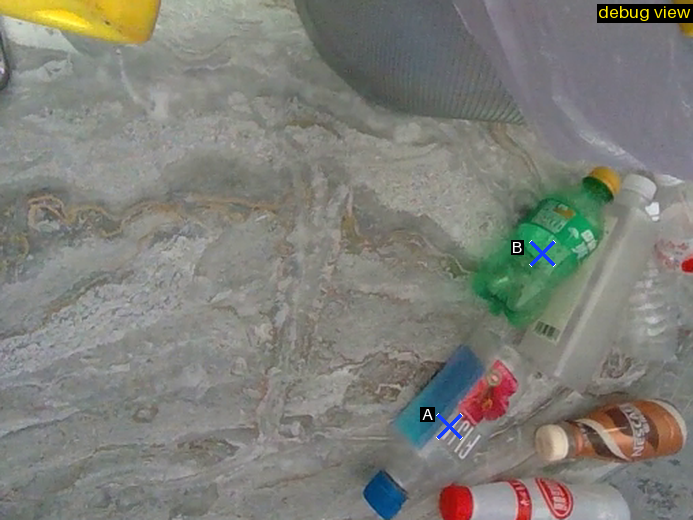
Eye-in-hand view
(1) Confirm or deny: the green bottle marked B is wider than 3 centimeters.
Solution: Yes
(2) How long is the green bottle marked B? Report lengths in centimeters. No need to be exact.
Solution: 14
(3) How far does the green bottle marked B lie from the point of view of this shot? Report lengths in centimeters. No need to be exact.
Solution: 43
